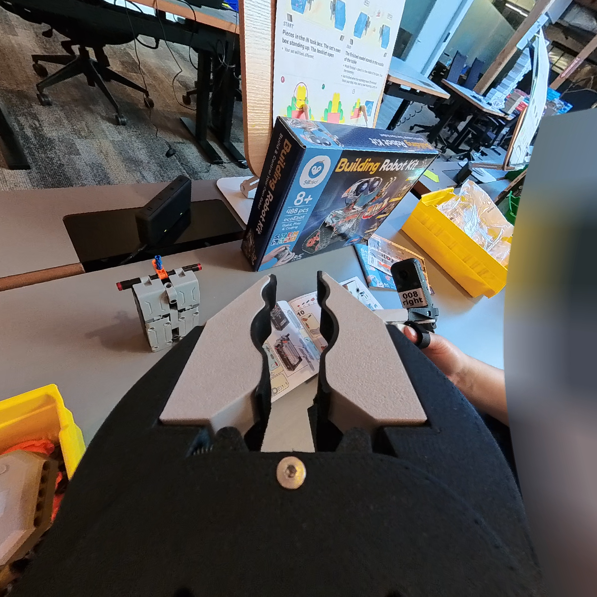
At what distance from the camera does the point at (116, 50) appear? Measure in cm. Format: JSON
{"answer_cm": 220}
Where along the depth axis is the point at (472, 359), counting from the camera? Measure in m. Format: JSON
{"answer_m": 0.35}
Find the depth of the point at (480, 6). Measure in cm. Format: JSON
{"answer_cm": 494}
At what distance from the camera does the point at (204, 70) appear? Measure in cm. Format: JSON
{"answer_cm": 151}
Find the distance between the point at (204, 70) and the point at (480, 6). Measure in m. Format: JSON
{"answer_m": 6.96}
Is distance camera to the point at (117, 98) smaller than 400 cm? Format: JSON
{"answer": true}
